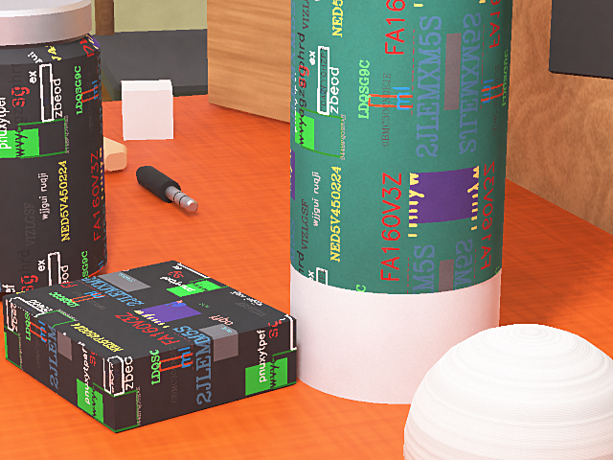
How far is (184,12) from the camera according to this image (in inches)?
166.51

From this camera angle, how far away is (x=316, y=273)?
0.550 meters

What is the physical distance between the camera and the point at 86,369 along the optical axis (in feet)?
1.747

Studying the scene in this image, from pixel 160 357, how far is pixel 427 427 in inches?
5.26

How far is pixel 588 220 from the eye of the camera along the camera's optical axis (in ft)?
2.498

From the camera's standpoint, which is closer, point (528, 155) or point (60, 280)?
point (60, 280)

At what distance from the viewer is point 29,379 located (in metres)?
0.569

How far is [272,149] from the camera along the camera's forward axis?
89.8 centimetres

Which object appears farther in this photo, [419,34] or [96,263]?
[96,263]

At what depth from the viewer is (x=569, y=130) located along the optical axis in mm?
770

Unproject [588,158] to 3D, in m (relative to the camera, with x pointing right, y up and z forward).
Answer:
(0.134, 0.034, 0.756)

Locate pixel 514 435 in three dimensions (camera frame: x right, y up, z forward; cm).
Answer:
(5.3, -5.2, 40.5)

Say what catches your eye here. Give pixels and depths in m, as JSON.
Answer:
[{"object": "plug", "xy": [164, 188], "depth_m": 0.787}]

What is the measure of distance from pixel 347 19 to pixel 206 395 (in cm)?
13.5

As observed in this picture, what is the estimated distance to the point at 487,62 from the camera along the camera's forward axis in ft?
1.727

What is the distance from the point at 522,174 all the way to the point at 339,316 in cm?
29.7

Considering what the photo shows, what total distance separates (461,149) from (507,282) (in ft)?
0.520

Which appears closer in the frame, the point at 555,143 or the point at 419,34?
the point at 419,34
